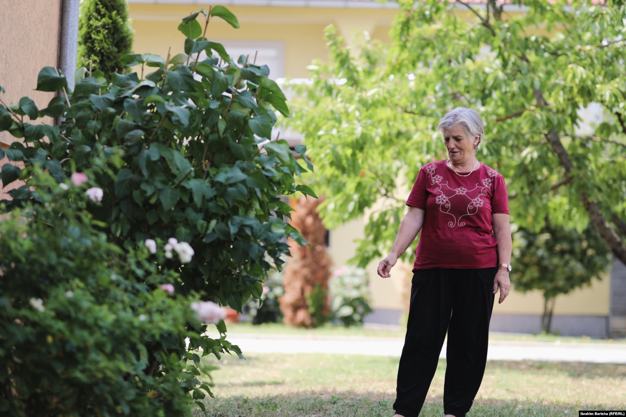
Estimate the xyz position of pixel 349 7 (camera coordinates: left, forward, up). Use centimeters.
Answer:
(-68, 2380, 381)

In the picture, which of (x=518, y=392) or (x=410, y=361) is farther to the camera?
(x=518, y=392)

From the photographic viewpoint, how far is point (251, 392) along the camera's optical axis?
9.99m

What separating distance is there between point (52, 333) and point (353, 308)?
756 inches

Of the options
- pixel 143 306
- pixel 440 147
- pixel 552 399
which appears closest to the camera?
pixel 143 306

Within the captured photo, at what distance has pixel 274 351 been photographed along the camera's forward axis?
16531mm

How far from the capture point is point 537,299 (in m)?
23.9

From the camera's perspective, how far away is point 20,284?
4.08m

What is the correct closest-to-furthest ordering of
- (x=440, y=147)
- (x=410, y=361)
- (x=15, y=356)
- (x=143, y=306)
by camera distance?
(x=15, y=356)
(x=143, y=306)
(x=410, y=361)
(x=440, y=147)

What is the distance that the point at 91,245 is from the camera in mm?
4121

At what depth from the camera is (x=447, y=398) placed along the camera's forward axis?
6582mm

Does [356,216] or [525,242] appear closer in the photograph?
[356,216]

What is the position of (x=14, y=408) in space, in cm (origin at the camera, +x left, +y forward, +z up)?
(100, 421, -67)

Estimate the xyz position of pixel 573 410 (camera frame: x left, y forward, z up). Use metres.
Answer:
(-1.71, 8.23, -1.32)

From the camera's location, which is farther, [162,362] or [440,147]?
[440,147]

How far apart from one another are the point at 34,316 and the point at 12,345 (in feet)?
1.33

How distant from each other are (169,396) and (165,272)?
0.58m

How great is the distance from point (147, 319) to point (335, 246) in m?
20.8

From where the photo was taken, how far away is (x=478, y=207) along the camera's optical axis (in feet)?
21.3

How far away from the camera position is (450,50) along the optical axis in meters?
12.6

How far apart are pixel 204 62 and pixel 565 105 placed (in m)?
6.82

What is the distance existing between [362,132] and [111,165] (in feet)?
20.8

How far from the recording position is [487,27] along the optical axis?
12.5m
